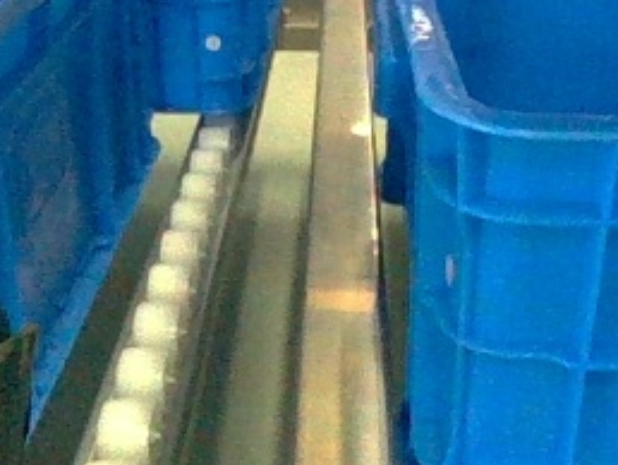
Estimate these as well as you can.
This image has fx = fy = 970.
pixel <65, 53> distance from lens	17.6 inches.
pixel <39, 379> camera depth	16.5 inches.
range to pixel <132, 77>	22.7 inches.
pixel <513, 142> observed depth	10.2 inches.
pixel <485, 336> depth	11.6 inches.
